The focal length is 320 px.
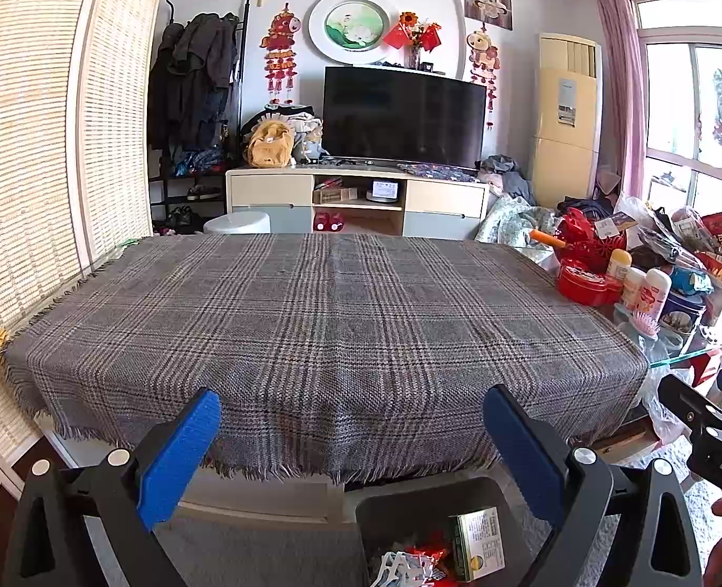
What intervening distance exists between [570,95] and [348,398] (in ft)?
7.287

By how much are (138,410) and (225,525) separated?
1.111 ft

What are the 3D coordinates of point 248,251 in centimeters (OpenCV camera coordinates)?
(-22.1, -8.3, 61.0)

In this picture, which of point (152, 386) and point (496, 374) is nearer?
point (152, 386)

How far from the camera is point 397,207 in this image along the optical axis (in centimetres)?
170.9

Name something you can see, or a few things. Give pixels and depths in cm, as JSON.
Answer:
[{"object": "plaid cloth", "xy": [327, 327], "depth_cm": 38.6}]

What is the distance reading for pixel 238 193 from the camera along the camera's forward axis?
5.229 ft

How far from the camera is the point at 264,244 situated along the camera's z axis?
653mm

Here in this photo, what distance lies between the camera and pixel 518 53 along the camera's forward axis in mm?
1677

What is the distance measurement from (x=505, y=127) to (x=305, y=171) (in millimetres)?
1495

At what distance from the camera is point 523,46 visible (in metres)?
1.642

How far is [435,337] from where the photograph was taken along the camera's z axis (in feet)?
1.246

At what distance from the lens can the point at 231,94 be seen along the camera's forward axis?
1.641 meters

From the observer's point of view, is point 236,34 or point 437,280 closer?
point 437,280

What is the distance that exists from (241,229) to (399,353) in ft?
3.952

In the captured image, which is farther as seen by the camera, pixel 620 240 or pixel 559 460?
pixel 620 240

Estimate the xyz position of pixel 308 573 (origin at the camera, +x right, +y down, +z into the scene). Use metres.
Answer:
(-0.084, 0.466, 0.382)

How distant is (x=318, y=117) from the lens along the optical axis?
6.128 feet
